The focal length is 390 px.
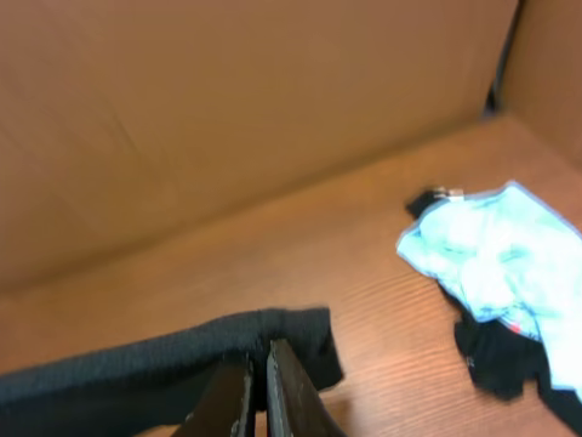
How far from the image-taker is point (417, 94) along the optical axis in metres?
0.726

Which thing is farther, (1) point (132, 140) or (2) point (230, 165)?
(2) point (230, 165)

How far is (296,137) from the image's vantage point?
2.315 ft

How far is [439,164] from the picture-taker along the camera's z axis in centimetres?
77.6

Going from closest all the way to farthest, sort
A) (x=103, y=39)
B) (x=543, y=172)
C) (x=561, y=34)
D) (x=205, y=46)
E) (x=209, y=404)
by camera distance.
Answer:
(x=209, y=404) → (x=103, y=39) → (x=205, y=46) → (x=561, y=34) → (x=543, y=172)

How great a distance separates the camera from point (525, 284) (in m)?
0.572

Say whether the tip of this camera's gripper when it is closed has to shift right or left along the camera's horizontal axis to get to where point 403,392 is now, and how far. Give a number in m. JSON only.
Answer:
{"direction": "right", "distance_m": 0.161}

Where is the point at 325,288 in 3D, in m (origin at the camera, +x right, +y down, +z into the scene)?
(0.056, 0.117, 0.667)

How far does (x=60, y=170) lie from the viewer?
1.919 ft

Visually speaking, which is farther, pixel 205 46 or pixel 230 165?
pixel 230 165

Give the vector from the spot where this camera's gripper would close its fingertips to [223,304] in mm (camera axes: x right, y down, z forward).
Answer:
(-111, 116, 591)

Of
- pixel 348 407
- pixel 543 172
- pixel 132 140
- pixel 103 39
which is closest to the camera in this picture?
pixel 103 39

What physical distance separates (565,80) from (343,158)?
14.81 inches

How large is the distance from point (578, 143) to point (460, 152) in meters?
0.180

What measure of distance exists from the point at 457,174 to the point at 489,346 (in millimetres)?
335

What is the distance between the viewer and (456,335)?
1.886 feet

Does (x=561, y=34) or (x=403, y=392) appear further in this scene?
(x=561, y=34)

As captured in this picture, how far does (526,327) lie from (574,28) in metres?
0.449

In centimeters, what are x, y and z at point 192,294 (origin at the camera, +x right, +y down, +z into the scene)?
(-18.2, 13.9, 70.9)

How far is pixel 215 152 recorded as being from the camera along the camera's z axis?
668mm

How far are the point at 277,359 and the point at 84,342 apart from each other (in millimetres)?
745

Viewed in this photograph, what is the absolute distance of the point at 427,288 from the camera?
635 mm

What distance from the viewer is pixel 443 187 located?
2.432 feet

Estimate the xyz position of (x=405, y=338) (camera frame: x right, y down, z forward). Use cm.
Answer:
(16.8, 17.6, 59.4)

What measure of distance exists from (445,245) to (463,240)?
0.090 ft

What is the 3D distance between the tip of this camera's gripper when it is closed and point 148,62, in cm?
51.1

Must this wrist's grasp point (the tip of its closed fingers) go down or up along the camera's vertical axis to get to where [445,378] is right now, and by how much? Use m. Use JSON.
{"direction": "down", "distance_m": 0.183}
